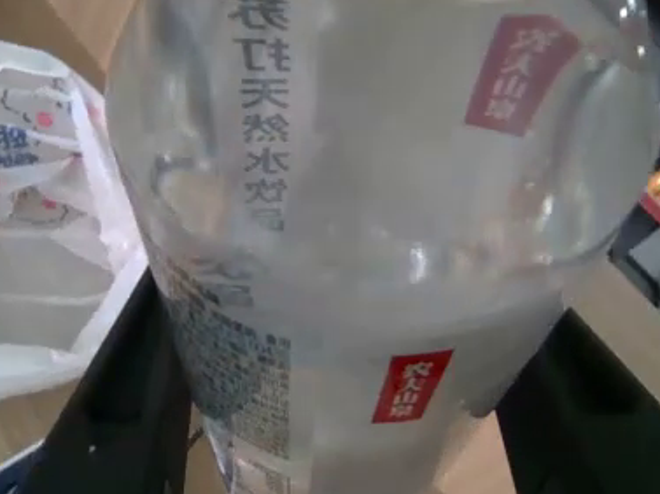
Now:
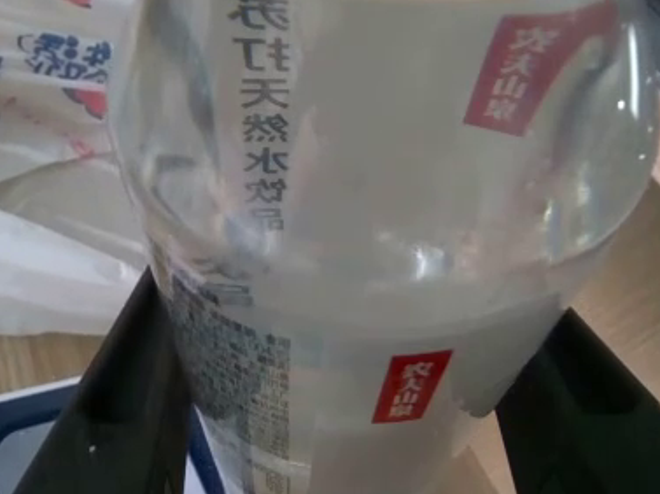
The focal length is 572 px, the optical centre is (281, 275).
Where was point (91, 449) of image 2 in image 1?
on the gripper
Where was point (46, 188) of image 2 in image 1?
out of view
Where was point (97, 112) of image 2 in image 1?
out of view
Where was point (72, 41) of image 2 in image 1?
out of view
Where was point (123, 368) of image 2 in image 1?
on the gripper
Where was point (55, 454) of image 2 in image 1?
on the gripper
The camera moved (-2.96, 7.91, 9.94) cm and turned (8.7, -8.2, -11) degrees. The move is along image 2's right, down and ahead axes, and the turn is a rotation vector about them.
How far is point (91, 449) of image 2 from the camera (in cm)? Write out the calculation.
In image 1: it moves with the camera, so can't triangulate
Depth: about 8.0 cm
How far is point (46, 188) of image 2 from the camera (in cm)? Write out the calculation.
In image 1: out of view, so can't triangulate
Depth: about 36.2 cm
